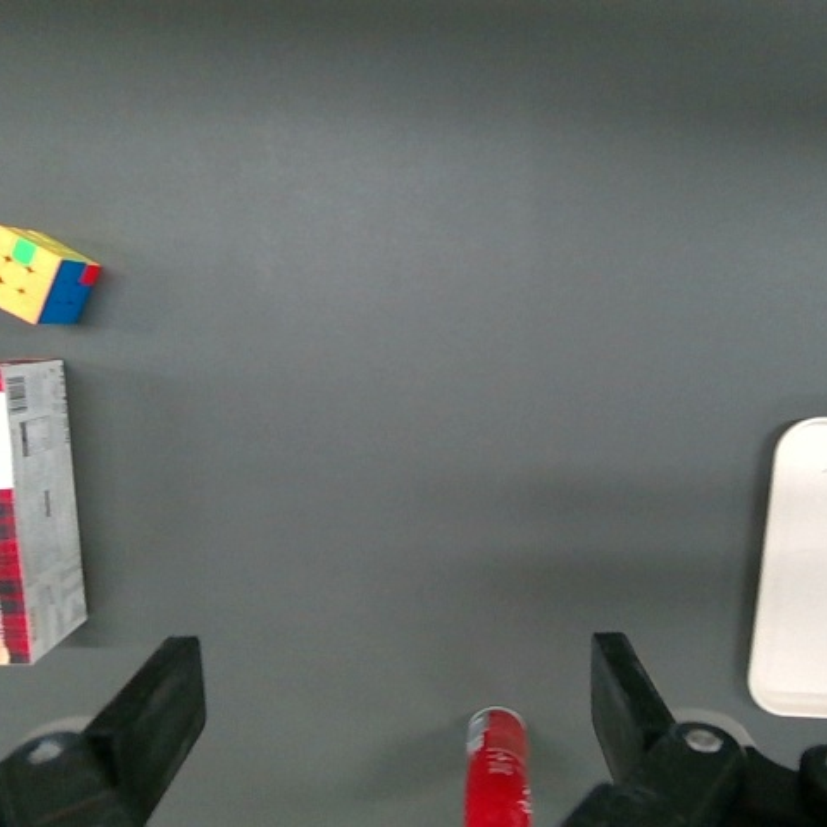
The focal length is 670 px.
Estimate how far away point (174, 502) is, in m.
0.589
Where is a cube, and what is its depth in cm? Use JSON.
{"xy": [28, 274], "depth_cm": 50.6}
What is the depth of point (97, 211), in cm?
55.2
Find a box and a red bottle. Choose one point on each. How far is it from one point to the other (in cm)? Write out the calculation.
Box: at (9, 404), depth ≈ 50.3 cm
Red bottle: at (498, 796), depth ≈ 47.5 cm
Gap across the image ≈ 46.4 cm
Depth gap = 50.3 − 47.5 = 2.8 cm
Straight-line distance = √(gap across the image² + depth gap²) = √(46.4² + 2.8²) = 46.5 cm
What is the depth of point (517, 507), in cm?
58.0
